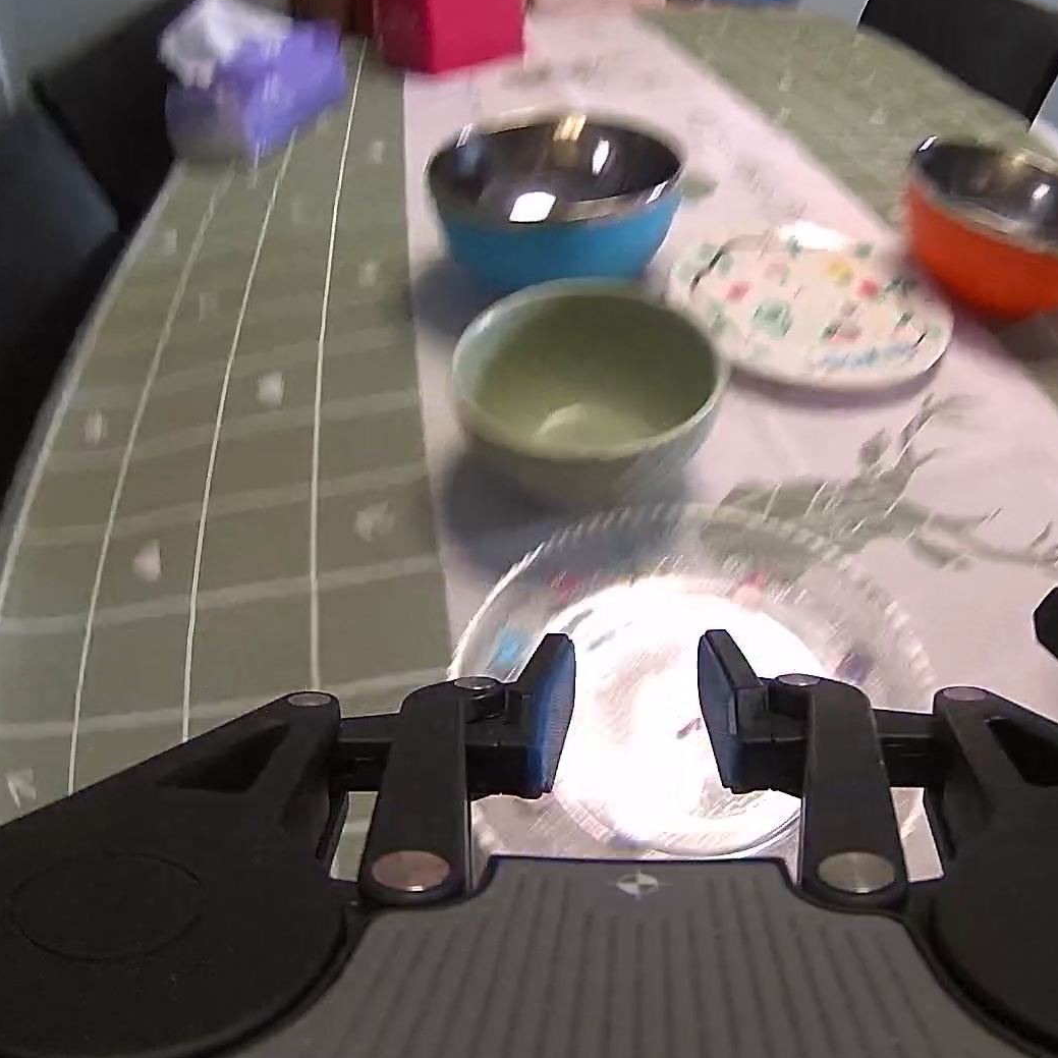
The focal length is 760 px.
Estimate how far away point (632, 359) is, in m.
0.307
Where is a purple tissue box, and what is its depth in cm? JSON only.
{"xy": [267, 90], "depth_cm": 51.6}
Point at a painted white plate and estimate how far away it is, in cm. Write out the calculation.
Pixel: (811, 305)
Opposite edges: (672, 271), (948, 340)
Span in the image = √((948 − 672)² + (340 − 271)²) = 284 px
True span ≈ 14.8 cm
Depth = focal length × true span ÷ span in the image = 760 × 14.8 ÷ 284 = 39.6 cm
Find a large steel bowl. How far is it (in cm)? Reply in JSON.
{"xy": [1025, 265], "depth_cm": 33.6}
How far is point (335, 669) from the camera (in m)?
0.237
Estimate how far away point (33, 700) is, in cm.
21.2
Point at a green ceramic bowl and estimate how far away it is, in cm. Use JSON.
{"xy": [590, 389], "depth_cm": 31.4}
